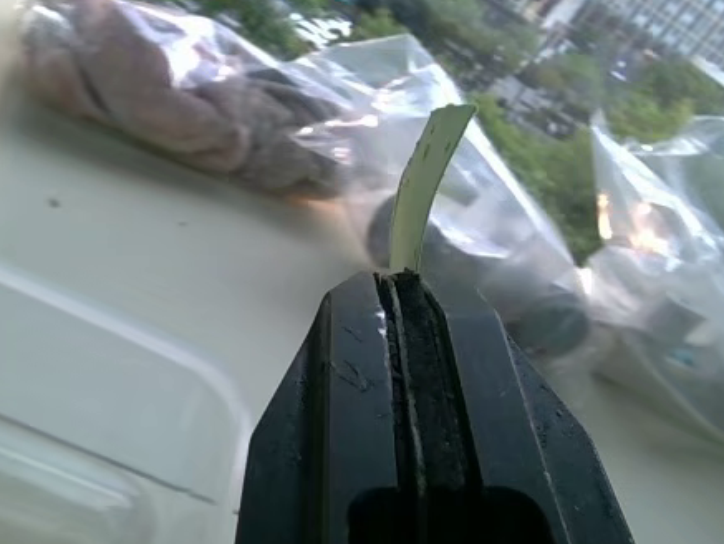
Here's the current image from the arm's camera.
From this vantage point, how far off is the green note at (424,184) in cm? 10.4 centimetres
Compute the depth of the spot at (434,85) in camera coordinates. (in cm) 48.4 centimetres
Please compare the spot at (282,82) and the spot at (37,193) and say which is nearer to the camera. the spot at (37,193)
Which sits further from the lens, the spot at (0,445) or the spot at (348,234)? the spot at (348,234)
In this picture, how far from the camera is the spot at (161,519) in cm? 23.1 centimetres
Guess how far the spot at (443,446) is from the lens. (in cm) 6.4 centimetres
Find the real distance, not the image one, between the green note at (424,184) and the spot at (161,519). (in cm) 18.2 centimetres
